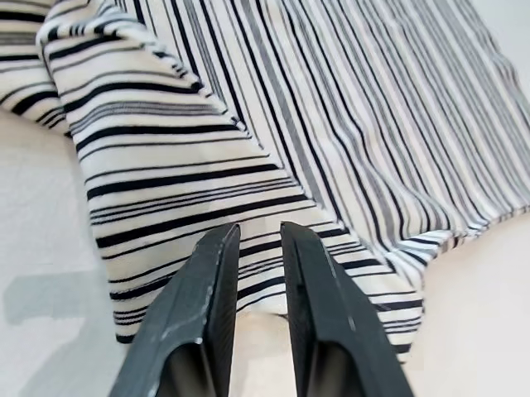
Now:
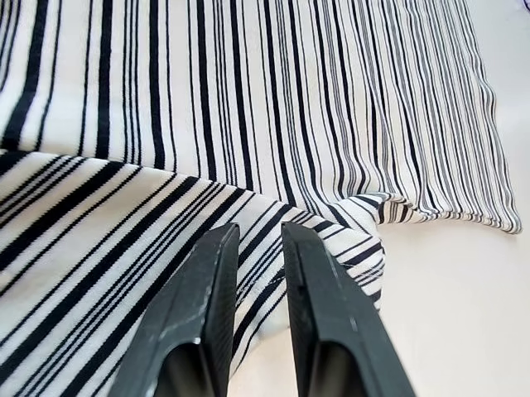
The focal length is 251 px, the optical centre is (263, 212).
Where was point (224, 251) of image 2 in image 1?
on the gripper
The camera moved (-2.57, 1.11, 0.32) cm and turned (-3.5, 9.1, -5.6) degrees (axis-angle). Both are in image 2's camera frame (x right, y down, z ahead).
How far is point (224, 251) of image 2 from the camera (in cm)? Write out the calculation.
Match in image 1: it moves with the camera, so can't triangulate
Depth ≈ 7.6 cm
